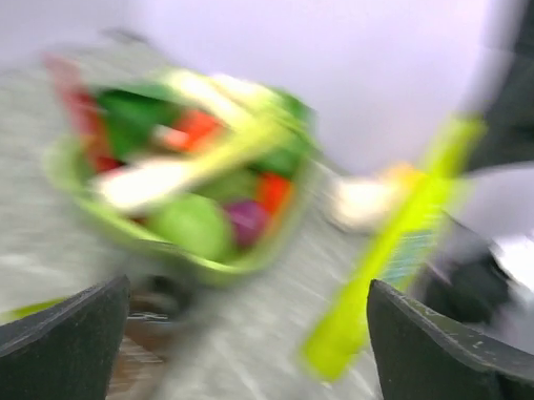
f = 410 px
[request] Robot, how far forward along the tool axis is the green basket at pixel x=65, y=160 from your fingertips?
a) 42.4 cm
b) 28.4 cm
[reply] b
[request] Relative to the hand, does the green basket at pixel x=65, y=160 fall on the left or right?
a) left
b) right
[reply] a
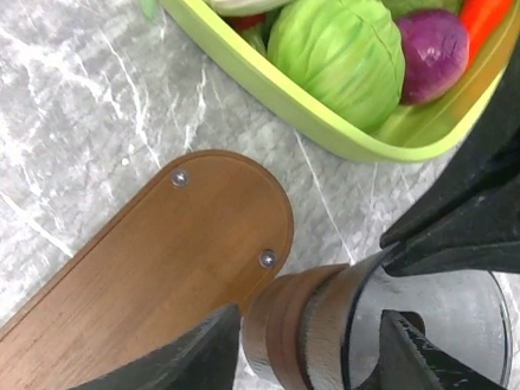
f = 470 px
[request] Robot, how far forward along the tool axis is the round cabbage at pixel x=335, y=38 from your fingertips?
a) 10.1 cm
b) 19.2 cm
[reply] b
